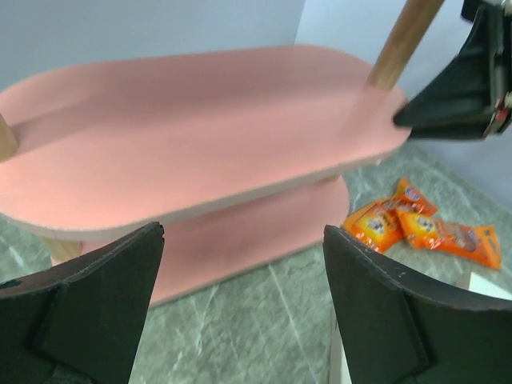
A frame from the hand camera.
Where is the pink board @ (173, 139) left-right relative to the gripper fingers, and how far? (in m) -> 0.059 m left
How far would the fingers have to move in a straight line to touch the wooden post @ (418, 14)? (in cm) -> 25.0 cm
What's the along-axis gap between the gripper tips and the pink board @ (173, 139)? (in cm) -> 10.6 cm
